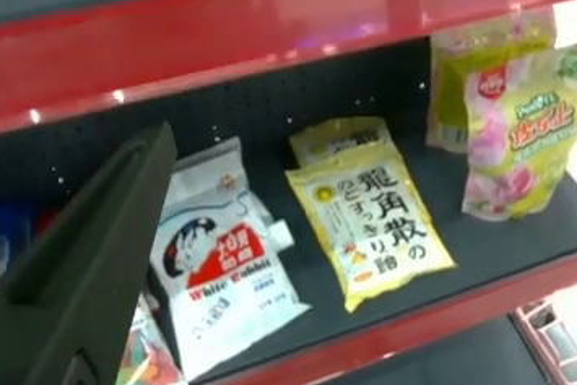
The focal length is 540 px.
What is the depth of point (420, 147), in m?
0.72
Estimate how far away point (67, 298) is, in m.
0.08
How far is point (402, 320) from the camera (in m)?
0.57
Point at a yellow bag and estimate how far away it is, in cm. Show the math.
Position in the image: (356, 190)
Opposite edges: (319, 241), (419, 197)
Size in the image = √((419 - 319)² + (241 - 197)²) = 109 px
Physical size ≈ 13.0 cm
Distance = focal length · physical size / size in the image = 540 · 13.0 / 109 = 64.4 cm
